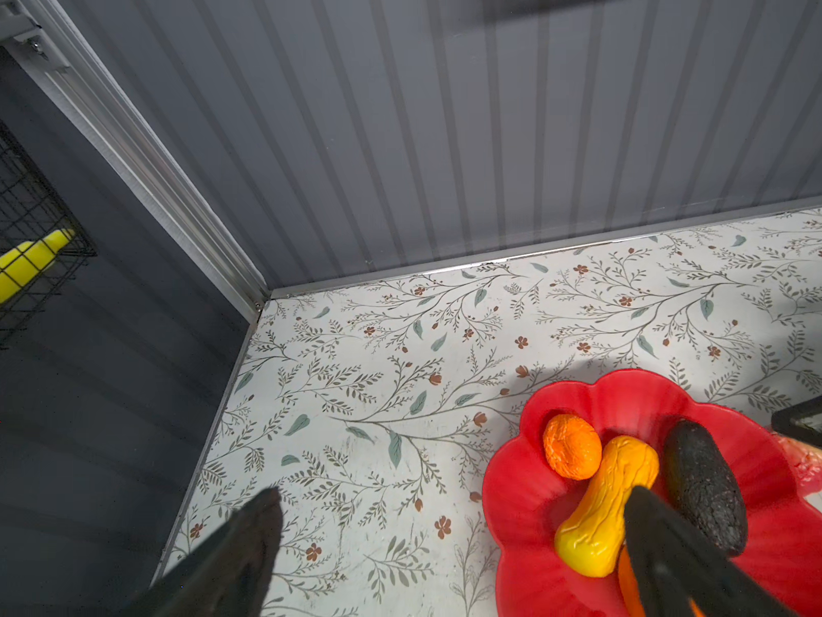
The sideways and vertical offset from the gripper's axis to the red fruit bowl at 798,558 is 10 inches to the right and 7 inches down.
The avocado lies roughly 11 inches from the fingertips.
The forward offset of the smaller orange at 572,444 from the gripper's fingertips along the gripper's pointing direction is 6 inches.
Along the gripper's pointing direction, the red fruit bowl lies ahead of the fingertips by 3 inches.
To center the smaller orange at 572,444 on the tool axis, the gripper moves 4 inches to the right and 6 inches down.
